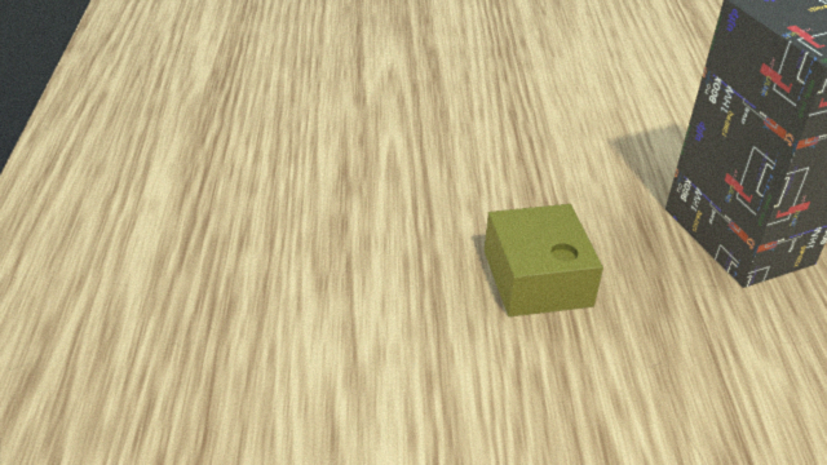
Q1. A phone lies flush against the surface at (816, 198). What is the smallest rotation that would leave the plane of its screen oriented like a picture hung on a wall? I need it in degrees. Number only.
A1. 0

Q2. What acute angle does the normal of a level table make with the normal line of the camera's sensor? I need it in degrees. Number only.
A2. 49

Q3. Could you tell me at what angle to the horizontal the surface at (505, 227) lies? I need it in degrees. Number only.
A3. 0

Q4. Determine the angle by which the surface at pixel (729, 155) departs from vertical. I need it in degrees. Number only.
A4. 0

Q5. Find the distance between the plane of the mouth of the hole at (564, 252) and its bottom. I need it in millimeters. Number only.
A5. 5

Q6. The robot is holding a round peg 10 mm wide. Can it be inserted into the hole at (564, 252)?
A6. Yes

